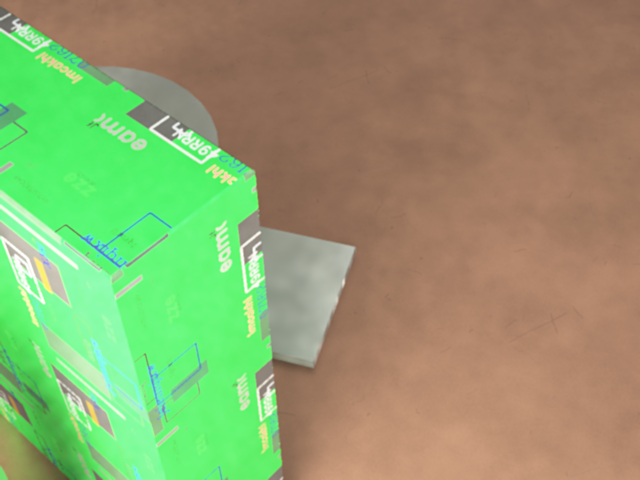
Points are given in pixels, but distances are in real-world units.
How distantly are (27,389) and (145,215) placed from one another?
0.182m

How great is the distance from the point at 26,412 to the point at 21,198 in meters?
0.205

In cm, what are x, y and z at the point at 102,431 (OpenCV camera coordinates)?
(-8.5, 7.5, 38.6)

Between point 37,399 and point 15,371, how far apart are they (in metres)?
0.016

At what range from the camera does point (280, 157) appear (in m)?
0.644

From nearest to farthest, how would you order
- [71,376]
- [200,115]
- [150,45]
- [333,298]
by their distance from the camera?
[71,376]
[333,298]
[200,115]
[150,45]

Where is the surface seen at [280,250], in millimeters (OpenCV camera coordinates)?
(-23, 6, 583)

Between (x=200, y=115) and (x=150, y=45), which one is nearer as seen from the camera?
(x=200, y=115)

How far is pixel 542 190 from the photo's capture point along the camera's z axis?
2.035 ft

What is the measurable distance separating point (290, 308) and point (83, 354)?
0.739 feet

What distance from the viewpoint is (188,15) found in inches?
29.37

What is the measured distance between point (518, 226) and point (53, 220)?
370 mm

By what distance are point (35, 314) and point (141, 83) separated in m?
0.348

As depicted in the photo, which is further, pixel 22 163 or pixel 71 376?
pixel 71 376

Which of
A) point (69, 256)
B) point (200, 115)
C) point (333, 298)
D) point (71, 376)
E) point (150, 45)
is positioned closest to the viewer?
point (69, 256)

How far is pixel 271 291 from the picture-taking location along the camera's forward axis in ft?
1.847

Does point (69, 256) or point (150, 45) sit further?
point (150, 45)

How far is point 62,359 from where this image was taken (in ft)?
1.191

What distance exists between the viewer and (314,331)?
54.4 cm

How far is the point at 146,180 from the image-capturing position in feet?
0.981

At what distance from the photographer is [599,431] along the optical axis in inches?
19.98

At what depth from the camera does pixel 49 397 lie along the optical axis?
0.416m

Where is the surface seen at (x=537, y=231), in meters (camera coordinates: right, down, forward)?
(0.131, -0.005, 0.598)
